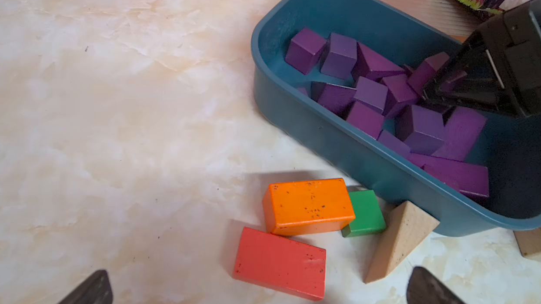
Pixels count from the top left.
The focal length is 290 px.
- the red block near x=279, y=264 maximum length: 6 centimetres.
